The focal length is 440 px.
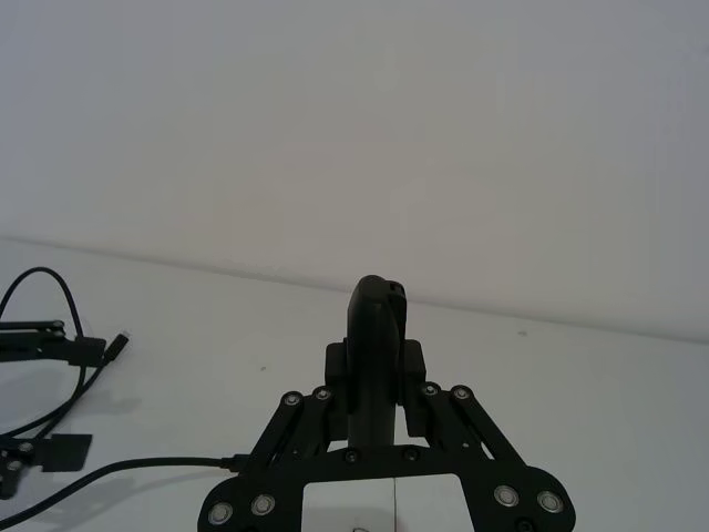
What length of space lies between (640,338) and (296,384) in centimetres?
39.7

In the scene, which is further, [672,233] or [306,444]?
[672,233]

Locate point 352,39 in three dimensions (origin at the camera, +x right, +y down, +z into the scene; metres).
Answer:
(-0.004, -0.239, 0.457)

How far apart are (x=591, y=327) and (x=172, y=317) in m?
0.50

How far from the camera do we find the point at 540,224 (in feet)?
1.66

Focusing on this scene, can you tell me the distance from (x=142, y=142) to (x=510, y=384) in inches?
21.10

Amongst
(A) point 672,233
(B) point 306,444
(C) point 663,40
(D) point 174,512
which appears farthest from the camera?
(A) point 672,233

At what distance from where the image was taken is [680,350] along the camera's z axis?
48.2 centimetres

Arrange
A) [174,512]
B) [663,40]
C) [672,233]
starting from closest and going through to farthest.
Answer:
[174,512] < [663,40] < [672,233]

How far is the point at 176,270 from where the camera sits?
58.7 cm

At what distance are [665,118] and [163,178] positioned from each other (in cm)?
59.5

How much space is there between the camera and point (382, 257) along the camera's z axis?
22.54 inches

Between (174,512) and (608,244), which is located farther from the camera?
(608,244)

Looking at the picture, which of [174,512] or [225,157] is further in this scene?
[225,157]

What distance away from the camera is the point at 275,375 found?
422mm

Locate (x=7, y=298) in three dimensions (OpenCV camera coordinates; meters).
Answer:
(-0.422, 0.040, 0.520)

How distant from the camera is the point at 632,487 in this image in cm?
33.4

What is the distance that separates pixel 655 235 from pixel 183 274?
577 mm

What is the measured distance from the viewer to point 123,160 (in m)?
0.59

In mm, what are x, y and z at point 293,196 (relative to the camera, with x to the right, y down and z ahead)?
(-82, -89, 560)

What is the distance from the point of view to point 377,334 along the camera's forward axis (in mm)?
148

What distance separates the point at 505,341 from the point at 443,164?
8.32 inches

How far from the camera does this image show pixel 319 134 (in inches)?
20.15
